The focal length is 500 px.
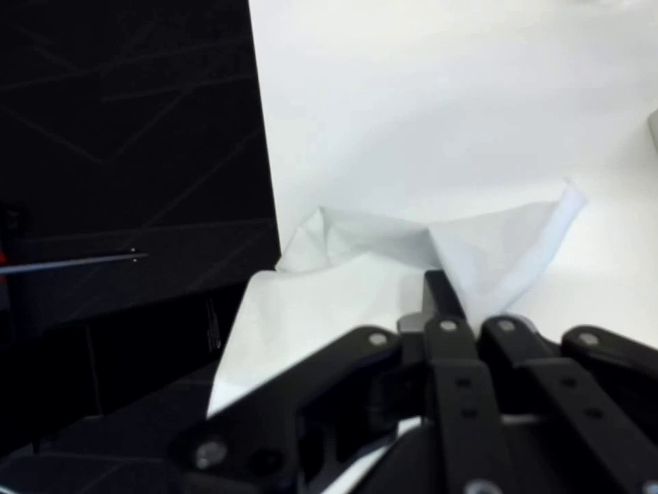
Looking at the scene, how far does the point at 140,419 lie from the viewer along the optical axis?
4.004ft

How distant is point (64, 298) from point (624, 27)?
135.2 centimetres

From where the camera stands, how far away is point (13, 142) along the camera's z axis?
1.326m

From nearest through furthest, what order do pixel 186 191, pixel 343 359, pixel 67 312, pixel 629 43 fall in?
pixel 343 359, pixel 629 43, pixel 186 191, pixel 67 312

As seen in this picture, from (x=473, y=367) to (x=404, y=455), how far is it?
0.98 inches

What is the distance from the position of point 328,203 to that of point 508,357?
6.12 inches

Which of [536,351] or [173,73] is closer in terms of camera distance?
[536,351]

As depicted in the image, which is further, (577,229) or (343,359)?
(577,229)

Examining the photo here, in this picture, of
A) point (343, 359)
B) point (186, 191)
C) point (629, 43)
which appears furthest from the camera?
point (186, 191)

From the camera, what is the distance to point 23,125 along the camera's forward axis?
51.74 inches

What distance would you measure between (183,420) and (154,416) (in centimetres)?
7.8

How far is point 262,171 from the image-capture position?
1101mm

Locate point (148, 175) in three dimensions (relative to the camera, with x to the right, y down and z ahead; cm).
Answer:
(-41.8, -16.5, 119.3)

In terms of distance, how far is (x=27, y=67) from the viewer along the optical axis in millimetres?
1306

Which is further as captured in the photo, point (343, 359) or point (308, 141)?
point (308, 141)

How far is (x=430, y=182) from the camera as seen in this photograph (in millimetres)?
239

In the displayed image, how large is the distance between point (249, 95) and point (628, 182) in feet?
3.249

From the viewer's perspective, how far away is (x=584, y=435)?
0.080 meters

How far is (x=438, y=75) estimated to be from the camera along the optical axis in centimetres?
23.6

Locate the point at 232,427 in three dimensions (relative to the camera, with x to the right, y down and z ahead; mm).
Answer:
(-18, 33, 92)

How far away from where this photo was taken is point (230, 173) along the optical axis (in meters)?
1.124

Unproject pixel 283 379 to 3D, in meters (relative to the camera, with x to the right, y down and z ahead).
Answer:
(-0.009, 0.028, 0.106)

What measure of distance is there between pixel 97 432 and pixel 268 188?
0.744 metres
